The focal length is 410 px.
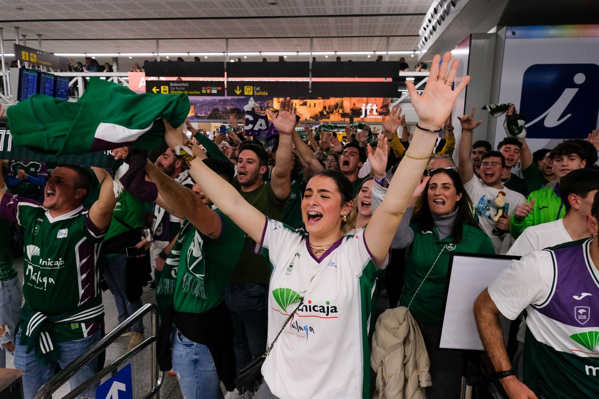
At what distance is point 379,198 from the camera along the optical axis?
6.23 feet

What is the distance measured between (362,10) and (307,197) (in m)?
7.22

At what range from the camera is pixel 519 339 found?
2.11 m

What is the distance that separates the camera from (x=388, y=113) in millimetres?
8078

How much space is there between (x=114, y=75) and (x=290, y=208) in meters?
7.94

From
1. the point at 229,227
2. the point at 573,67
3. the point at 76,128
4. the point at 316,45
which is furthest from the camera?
the point at 316,45

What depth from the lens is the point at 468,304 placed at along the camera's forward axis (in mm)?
1812

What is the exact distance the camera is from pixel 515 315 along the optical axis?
1.54 metres

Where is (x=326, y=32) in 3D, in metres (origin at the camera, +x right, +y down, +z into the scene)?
(0.62, -3.93, 9.61)

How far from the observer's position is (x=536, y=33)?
15.4 ft

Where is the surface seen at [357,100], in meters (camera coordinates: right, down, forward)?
(1.15, -1.96, 8.10)

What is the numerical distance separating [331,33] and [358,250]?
9.22m

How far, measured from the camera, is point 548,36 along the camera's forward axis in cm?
470

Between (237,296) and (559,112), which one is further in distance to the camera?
(559,112)

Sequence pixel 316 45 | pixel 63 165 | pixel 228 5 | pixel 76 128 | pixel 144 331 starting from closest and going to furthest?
pixel 76 128, pixel 63 165, pixel 144 331, pixel 228 5, pixel 316 45

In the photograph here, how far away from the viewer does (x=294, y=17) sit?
8328mm

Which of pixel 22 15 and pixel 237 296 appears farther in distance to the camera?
pixel 22 15

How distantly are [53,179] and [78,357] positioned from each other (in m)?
1.01

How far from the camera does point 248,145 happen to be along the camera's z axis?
294 cm

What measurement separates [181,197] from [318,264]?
0.63 metres

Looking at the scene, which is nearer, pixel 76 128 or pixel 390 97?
pixel 76 128

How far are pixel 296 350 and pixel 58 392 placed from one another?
8.20 feet

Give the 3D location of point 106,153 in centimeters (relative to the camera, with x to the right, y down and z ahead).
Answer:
(-80, -19, 170)
